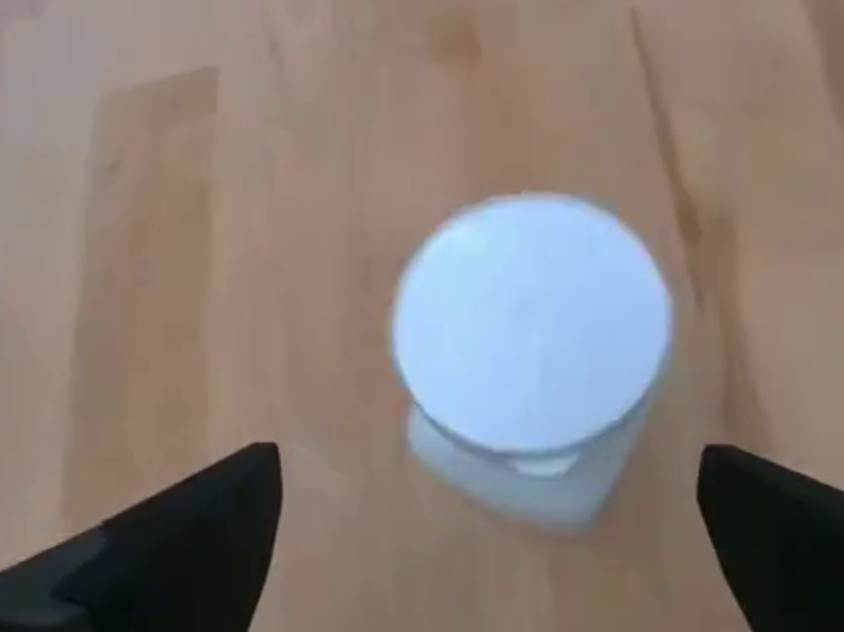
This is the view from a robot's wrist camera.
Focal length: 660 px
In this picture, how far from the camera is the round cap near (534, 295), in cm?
9.5 centimeters
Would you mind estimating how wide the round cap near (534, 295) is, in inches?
1.6 inches
